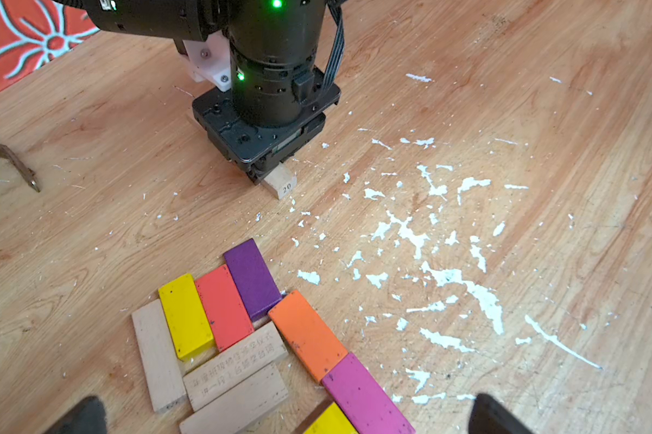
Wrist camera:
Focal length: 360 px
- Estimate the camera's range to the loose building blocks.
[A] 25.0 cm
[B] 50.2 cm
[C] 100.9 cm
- A
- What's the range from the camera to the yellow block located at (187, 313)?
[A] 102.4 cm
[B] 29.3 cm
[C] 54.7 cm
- B
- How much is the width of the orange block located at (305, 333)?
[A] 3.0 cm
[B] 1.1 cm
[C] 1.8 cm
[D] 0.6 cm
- A
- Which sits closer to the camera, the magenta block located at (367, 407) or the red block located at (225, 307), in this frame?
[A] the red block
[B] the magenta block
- B
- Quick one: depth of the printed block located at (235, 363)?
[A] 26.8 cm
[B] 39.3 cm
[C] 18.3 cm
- A
